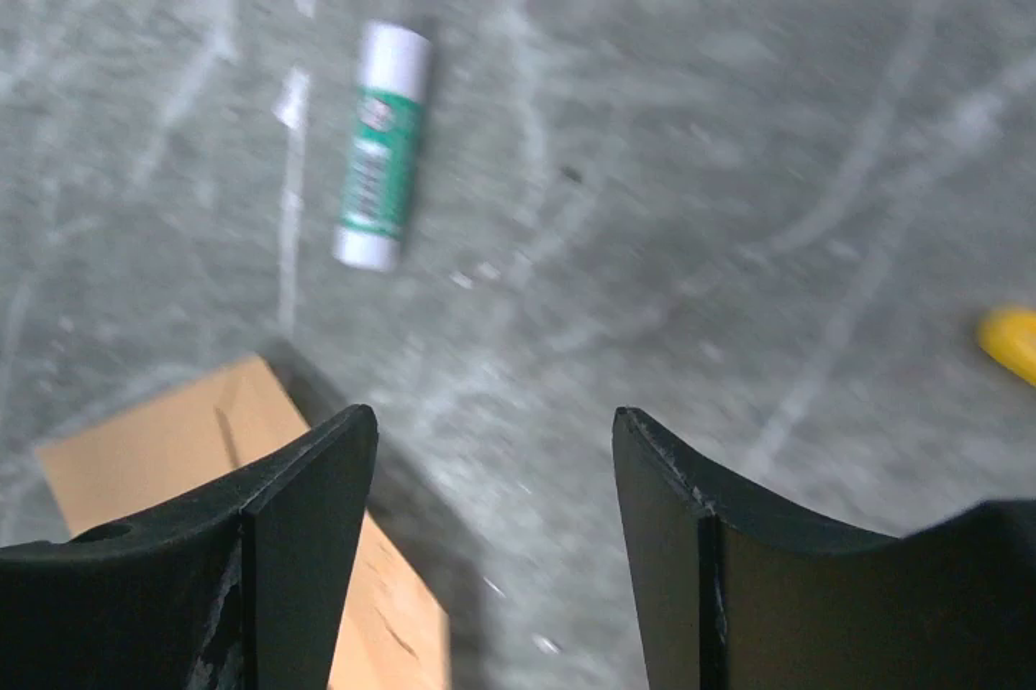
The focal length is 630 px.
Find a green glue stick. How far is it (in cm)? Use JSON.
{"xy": [393, 46], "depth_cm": 20.8}
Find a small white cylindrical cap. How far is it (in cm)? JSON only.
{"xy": [364, 250], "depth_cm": 21.8}
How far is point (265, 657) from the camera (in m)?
0.087
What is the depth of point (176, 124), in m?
0.243
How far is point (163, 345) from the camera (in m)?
0.256
